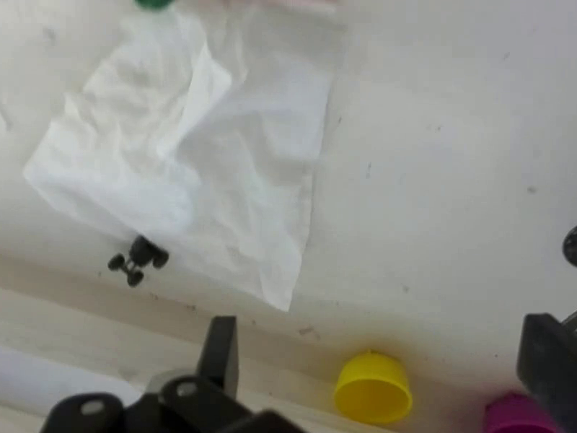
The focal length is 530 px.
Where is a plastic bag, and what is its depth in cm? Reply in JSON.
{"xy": [178, 150], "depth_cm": 29.2}
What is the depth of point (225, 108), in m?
0.290
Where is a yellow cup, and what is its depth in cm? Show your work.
Pixel: (373, 399)
Edges: (338, 379), (411, 399)
Span in pixels = √((411 − 338)² + (399 − 379)²) = 76 px
True span ≈ 5.9 cm
Distance = focal length × true span / span in pixels = 530 × 5.9 / 76 = 41.1 cm
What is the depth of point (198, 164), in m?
0.312
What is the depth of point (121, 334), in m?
0.429
